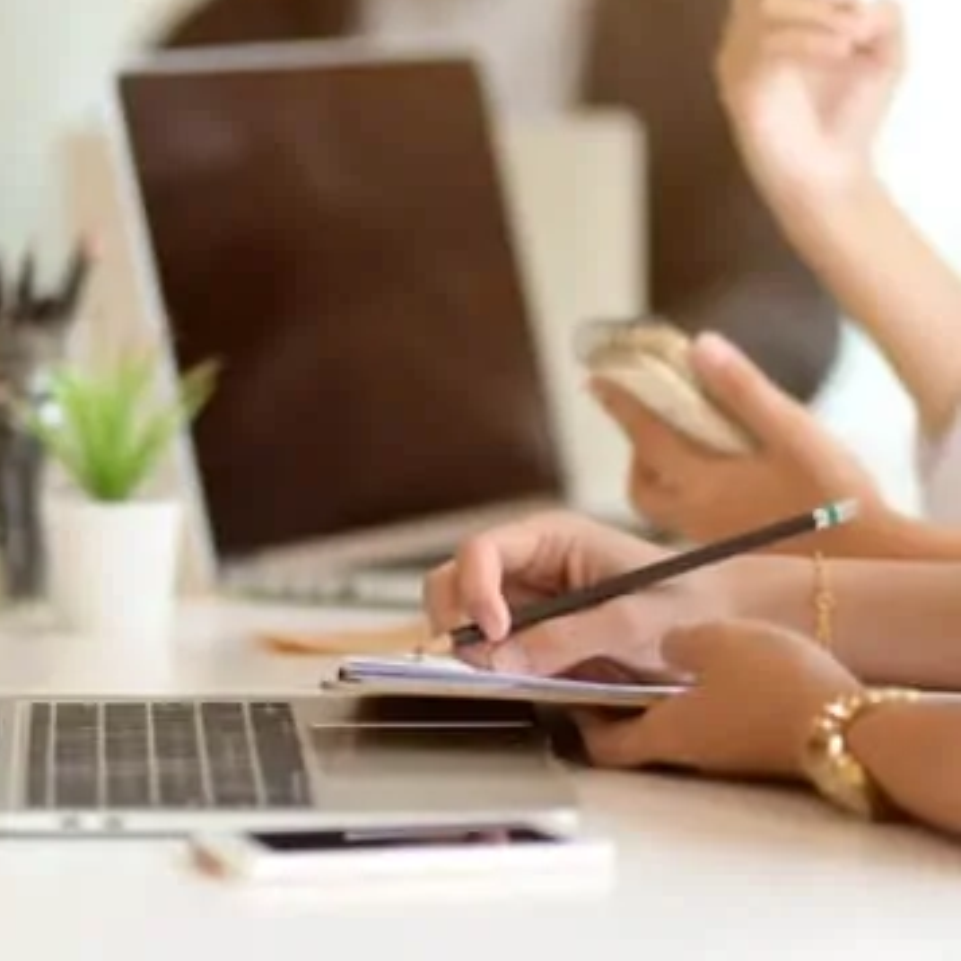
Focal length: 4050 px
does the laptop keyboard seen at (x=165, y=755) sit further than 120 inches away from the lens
no
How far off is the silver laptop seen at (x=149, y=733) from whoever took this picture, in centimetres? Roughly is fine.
147 centimetres
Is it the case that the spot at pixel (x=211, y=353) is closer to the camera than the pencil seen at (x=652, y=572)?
no
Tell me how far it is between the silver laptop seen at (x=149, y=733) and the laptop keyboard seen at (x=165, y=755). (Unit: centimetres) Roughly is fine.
4 centimetres
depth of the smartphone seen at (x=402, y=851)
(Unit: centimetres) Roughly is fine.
133 centimetres
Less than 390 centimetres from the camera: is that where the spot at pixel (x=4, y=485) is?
yes
